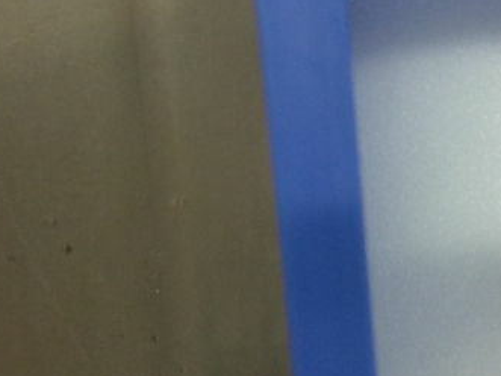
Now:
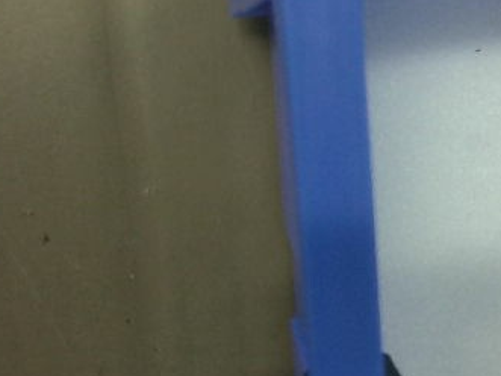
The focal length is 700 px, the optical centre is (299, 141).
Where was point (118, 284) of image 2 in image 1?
[143, 298]
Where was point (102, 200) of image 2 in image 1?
[127, 210]
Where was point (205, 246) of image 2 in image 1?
[235, 260]
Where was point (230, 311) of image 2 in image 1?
[262, 331]
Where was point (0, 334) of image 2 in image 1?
[20, 347]
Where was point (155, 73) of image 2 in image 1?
[184, 75]
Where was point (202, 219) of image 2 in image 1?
[232, 231]
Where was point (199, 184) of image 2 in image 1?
[230, 194]
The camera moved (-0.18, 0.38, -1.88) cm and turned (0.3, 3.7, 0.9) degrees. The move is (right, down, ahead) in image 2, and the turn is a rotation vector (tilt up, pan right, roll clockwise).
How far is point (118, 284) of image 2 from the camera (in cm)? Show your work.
Match in image 1: (143, 298)
Lens distortion: small
Corrected for the turn = (143, 298) rotated by (-0.3, -3.7, -0.9) degrees = (97, 307)
Shift in y = 307 - 284 = 23 px
Pixels from centre = 307 - 141 = 166 px
Depth = (focal length * move down - pixels from centre * move ahead) / shift = (700 * 0.38 - 166 * (-1.88)) / 23 = (266 - (-312.08)) / 23 = 578.08 / 23 = 25.1 cm
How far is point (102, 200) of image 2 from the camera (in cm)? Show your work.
Match in image 1: (127, 210)
Lens distortion: small
Corrected for the turn = (127, 210) rotated by (-0.3, -3.7, -0.9) degrees = (79, 218)
Shift in x = 79 - 102 = -23 px
Pixels from centre = 79 - 299 = -220 px
Depth = (focal length * move right - pixels from centre * move ahead) / shift = (700 * (-0.18) - (-220) * (-1.88)) / (-23) = (-126 - 413.6) / (-23) = -539.6 / (-23) = 23.5 cm
